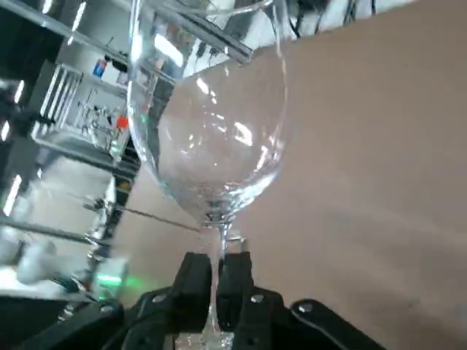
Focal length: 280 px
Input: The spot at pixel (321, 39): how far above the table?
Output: About 0.0 inches
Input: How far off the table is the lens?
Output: About 11.1 inches
